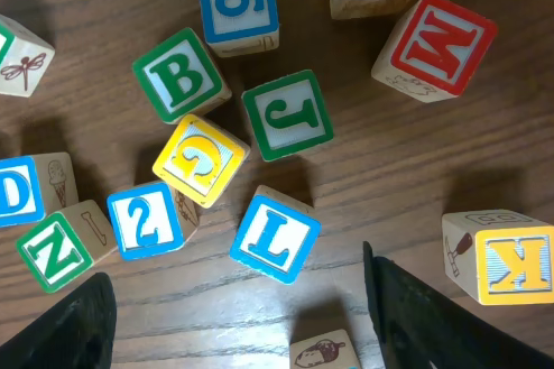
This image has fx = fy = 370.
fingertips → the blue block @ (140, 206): 7.5cm
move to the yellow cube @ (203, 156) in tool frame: 1.2cm left / 1.1cm up / 6.8cm forward
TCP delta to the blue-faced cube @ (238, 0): 0.2cm right / 7.1cm up / 8.7cm forward
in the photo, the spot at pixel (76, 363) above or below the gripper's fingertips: below
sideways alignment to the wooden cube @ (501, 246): 10.4cm right
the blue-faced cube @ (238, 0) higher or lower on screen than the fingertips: higher
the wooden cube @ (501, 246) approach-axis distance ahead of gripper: 4.2cm
